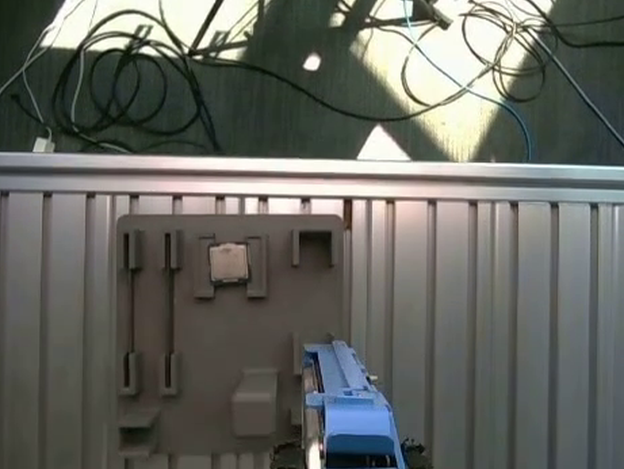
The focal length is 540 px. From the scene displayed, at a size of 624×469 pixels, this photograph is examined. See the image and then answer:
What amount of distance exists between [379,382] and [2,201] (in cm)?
38.9

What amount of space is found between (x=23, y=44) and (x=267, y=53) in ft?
2.004

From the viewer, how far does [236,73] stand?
4.459 feet

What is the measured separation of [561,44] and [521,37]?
0.339ft

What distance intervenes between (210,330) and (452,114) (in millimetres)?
1063

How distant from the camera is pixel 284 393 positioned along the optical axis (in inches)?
19.09

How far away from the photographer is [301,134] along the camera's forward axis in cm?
135.3

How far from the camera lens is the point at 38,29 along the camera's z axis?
1.362 meters

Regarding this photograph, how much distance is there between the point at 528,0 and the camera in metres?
1.387

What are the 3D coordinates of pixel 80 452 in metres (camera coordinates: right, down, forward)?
(-0.214, 0.201, 0.480)

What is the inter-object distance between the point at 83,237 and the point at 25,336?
0.106 metres

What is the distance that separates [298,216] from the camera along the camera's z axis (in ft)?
1.630

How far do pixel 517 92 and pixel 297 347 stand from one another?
45.03 inches

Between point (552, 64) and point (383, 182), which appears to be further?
point (552, 64)

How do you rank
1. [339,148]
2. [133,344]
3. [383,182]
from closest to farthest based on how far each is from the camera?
[133,344], [383,182], [339,148]

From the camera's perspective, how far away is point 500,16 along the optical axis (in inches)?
54.46

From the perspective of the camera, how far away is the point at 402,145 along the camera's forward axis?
4.460ft

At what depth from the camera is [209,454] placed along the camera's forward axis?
48.3 cm

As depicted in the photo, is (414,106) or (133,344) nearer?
(133,344)

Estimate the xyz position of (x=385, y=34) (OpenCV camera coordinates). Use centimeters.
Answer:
(18.4, -50.0, 137.3)

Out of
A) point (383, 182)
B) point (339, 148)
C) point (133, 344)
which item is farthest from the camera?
point (339, 148)

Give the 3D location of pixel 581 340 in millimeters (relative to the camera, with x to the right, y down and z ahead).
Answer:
(258, 102, 503)

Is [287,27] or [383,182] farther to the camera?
[287,27]
